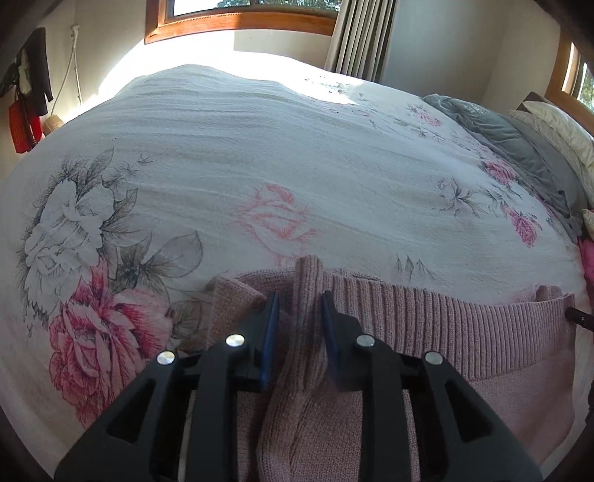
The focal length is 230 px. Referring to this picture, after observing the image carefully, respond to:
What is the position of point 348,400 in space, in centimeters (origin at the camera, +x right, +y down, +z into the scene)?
(3.0, 9.4, 11.1)

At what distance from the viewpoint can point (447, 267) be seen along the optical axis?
0.21 meters

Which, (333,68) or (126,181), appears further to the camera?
(333,68)

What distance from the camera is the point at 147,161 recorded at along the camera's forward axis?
193 mm

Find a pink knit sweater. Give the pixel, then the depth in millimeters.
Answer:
[464, 326], 144 millimeters

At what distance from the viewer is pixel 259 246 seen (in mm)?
170

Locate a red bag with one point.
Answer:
(26, 122)

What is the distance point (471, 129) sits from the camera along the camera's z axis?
0.60 m

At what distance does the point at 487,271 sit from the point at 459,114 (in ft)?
2.59

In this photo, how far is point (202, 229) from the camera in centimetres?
16.3

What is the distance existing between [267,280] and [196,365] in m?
0.08

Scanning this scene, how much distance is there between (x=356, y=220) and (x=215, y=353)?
0.598ft

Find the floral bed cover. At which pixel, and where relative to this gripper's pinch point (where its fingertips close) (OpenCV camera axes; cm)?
(297, 167), offset (-0.1, -11.7, 10.6)

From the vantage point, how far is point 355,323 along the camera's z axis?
91 mm

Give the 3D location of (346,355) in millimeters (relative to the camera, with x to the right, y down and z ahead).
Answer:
(17, 40, 74)

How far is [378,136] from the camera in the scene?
345 millimetres

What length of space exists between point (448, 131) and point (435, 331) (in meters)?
0.72

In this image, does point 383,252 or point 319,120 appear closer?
point 383,252

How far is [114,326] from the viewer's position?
4.28 inches

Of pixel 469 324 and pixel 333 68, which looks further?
pixel 333 68
